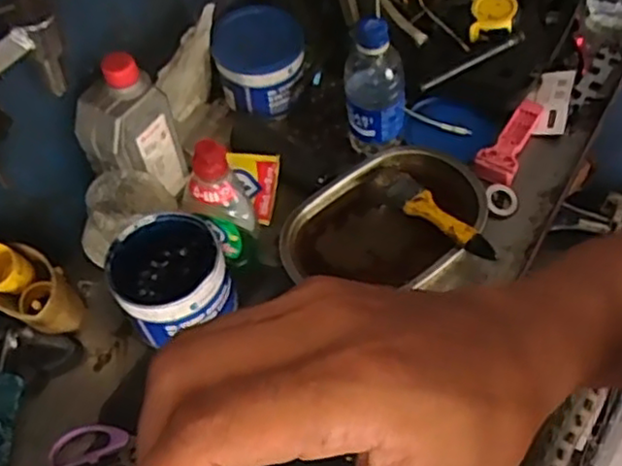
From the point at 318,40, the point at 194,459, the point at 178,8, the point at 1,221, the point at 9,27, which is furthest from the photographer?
the point at 318,40

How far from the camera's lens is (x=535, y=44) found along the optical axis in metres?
0.784

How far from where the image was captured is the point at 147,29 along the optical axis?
0.713 metres

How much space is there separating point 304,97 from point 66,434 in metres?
0.461

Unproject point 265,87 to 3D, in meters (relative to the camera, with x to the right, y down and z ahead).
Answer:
(-0.050, -0.162, 0.774)

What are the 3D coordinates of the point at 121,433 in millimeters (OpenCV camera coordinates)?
(-167, 178, 603)

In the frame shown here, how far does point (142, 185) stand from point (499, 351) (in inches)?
20.51

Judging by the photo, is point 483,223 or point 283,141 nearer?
point 483,223

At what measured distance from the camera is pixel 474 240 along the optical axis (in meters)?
0.660

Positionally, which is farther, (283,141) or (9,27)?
(283,141)

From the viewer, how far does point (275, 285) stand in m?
0.702

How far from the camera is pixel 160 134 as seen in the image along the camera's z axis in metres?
0.685

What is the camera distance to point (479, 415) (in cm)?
19.7

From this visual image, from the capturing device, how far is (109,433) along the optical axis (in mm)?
606

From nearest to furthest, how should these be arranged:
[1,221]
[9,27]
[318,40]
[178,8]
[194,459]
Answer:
[194,459]
[9,27]
[1,221]
[178,8]
[318,40]

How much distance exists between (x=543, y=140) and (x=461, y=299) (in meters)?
0.585

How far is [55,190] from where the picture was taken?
66.3 cm

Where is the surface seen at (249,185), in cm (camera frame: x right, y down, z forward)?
(-6.7, -5.1, 75.9)

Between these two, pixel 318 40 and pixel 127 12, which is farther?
pixel 318 40

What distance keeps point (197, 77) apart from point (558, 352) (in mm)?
626

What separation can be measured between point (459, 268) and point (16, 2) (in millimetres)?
447

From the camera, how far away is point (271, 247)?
722 mm

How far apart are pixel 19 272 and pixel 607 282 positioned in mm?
496
